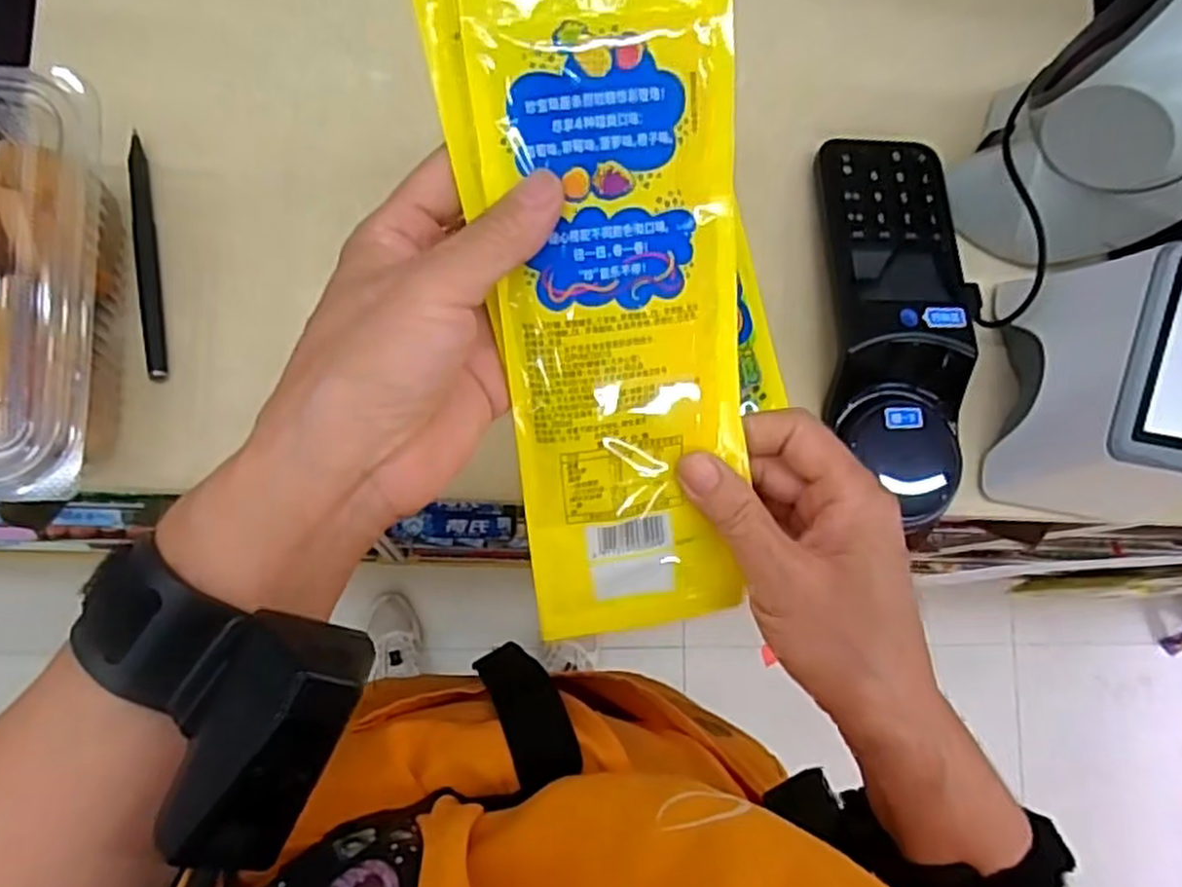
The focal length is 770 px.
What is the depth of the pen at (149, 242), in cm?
39.6
